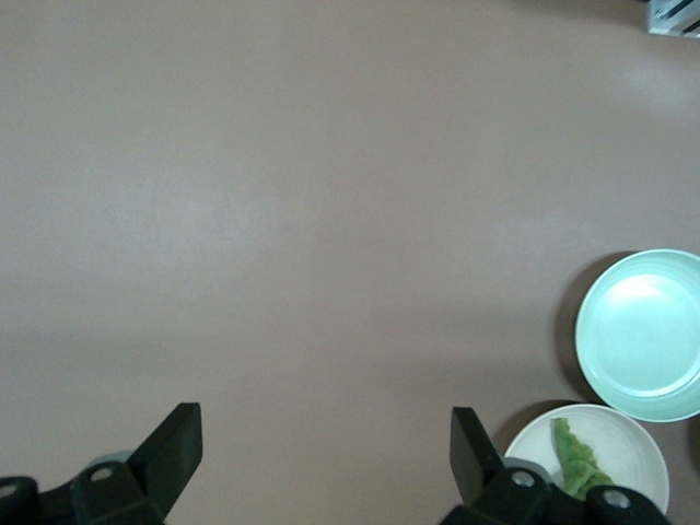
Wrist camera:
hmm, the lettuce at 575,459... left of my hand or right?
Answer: right
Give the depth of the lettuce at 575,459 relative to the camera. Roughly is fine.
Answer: 48cm
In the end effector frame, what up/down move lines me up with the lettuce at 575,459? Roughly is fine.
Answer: down 19cm
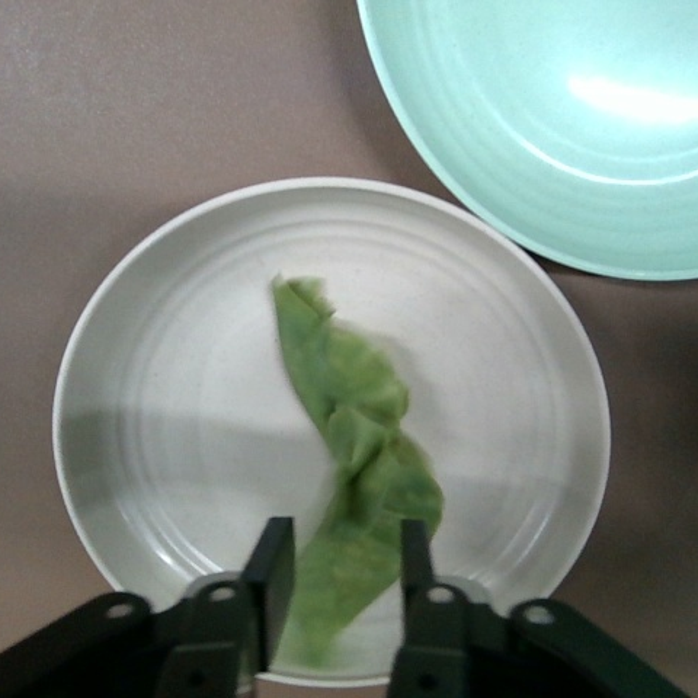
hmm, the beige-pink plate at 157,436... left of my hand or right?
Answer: left
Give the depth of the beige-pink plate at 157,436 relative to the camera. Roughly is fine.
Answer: 21cm
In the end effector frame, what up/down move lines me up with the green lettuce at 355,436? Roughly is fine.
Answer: up 3cm
